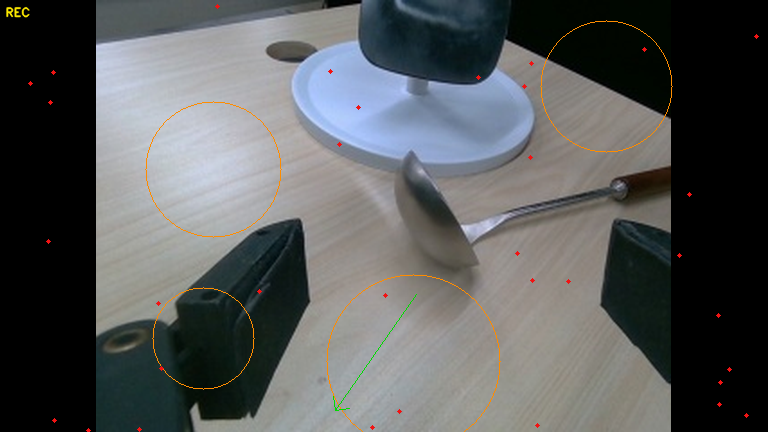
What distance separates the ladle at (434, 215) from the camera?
18.0 cm
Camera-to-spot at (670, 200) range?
28.0 cm
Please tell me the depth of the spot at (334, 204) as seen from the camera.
24.5 cm
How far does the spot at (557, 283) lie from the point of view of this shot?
21.7 cm
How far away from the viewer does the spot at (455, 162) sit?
26.9 cm
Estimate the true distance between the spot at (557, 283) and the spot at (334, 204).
14.1 cm
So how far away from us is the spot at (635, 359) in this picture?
18.7 cm
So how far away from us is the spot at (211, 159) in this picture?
26.5 cm
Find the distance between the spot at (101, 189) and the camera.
23.8 cm
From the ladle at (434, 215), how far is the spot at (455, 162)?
10.0 cm
